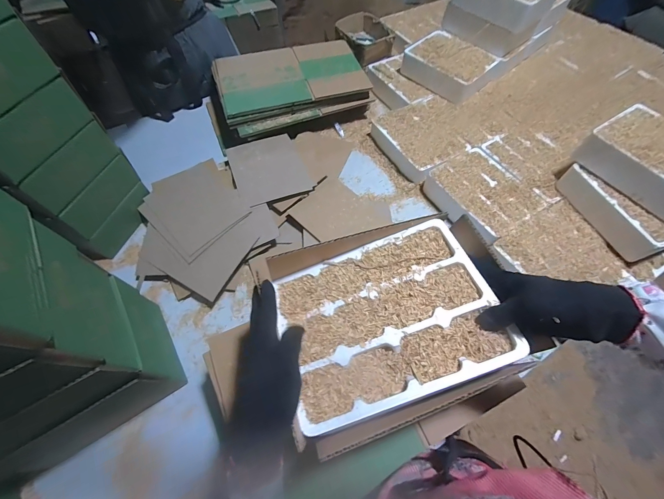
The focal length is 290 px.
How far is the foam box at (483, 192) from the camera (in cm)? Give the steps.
Edges: (422, 184), (559, 199)
True span ≈ 36.1 cm
Span in the image = sqrt((559 - 422)^2 + (199 - 184)^2) = 138 px
Depth = focal length * true span / span in the image = 290 * 36.1 / 138 = 75.9 cm
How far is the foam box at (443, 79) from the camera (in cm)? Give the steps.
Edges: (407, 47), (486, 84)
True span ≈ 28.1 cm
Span in the image = sqrt((486 - 407)^2 + (84 - 47)^2) = 87 px
Depth = focal length * true span / span in the image = 290 * 28.1 / 87 = 93.7 cm
